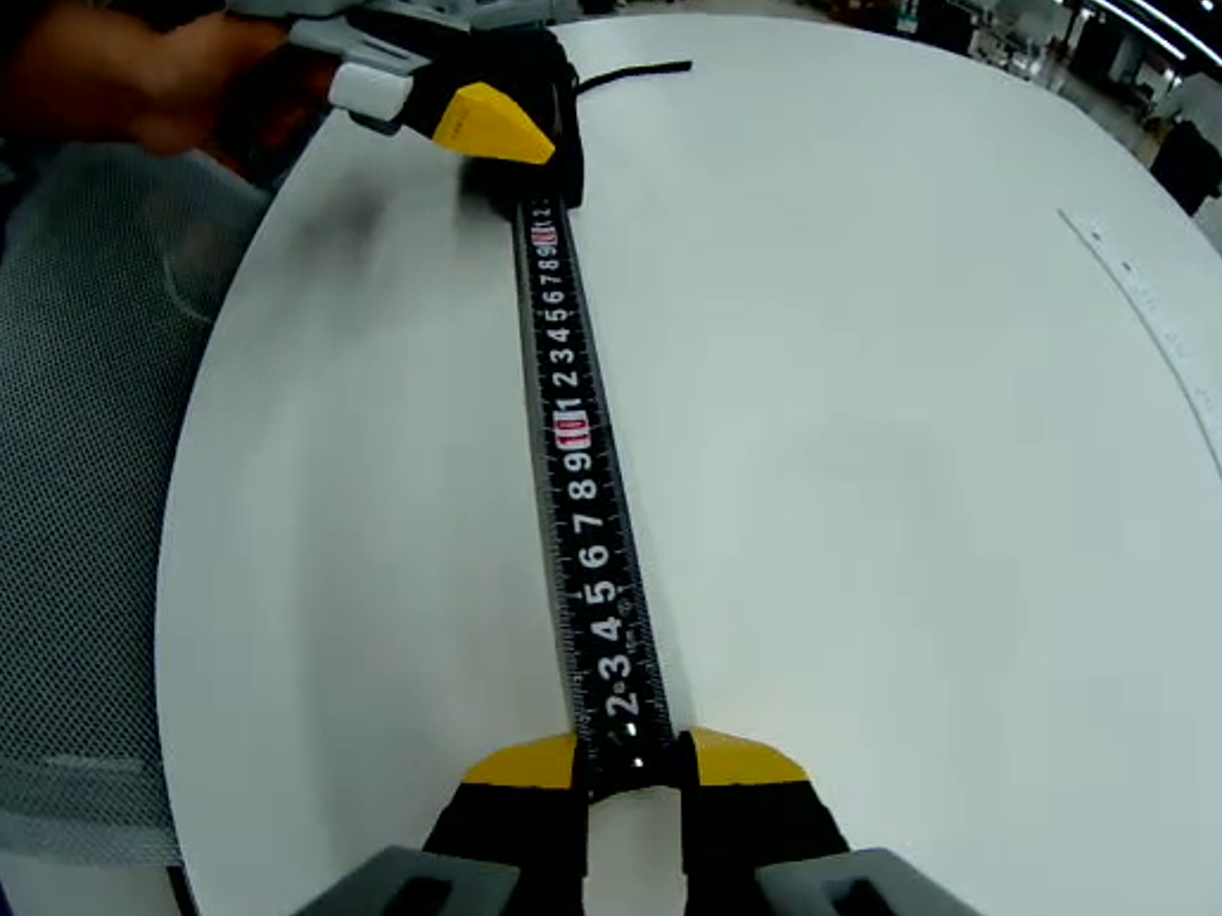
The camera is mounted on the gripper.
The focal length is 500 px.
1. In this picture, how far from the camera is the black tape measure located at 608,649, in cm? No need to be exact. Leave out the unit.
12
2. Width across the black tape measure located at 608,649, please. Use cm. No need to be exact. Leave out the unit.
2
